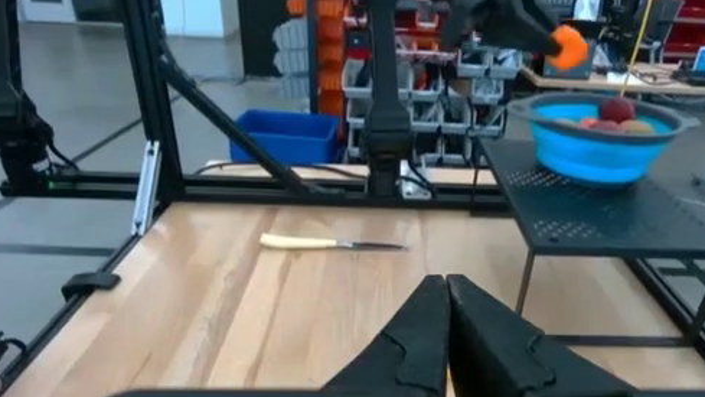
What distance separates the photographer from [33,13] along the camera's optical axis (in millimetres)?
5449

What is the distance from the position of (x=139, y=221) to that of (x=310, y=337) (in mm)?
362

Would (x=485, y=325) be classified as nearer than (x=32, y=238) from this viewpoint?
Yes

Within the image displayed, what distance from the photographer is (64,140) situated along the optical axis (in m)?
3.195

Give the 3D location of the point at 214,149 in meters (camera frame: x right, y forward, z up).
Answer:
(-0.829, 2.919, 0.295)

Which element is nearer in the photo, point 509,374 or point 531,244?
point 509,374

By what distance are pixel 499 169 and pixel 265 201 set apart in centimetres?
39.8

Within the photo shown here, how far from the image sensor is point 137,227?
2.387ft

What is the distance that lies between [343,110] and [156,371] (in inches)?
96.26

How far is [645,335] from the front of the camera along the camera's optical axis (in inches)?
20.19

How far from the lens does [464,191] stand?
2.712 feet

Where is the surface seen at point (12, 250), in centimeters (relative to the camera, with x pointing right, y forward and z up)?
(-149.8, 218.4, -23.3)

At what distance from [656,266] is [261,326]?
22.55 inches

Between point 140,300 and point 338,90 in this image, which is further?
point 338,90

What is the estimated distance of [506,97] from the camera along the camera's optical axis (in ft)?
7.516

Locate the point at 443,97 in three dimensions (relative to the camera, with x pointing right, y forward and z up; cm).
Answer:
(46.5, 233.6, 51.0)

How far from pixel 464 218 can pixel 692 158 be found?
11.106ft

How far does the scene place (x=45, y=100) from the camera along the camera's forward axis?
3893 millimetres

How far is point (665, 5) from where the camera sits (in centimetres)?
340.4

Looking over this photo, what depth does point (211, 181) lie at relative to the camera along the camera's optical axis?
33.51 inches

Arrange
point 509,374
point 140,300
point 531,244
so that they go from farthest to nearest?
point 140,300
point 531,244
point 509,374

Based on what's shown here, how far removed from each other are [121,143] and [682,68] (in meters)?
3.498

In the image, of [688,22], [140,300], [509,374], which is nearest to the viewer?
[509,374]
